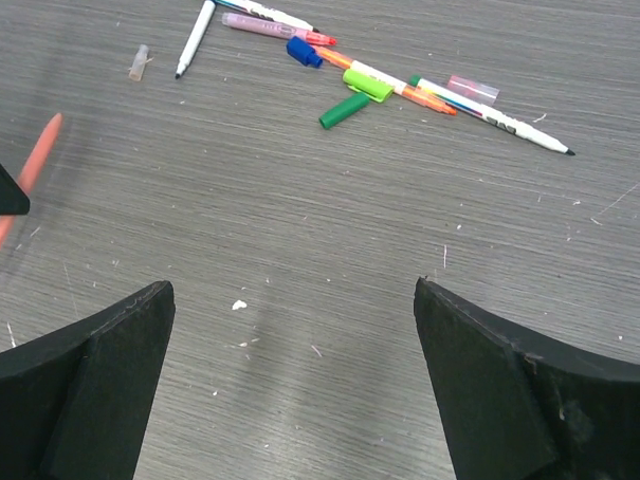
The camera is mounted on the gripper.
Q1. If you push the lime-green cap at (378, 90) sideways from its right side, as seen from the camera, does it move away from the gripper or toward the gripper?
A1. Toward the gripper.

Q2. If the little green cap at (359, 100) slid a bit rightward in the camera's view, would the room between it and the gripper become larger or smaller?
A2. Larger.

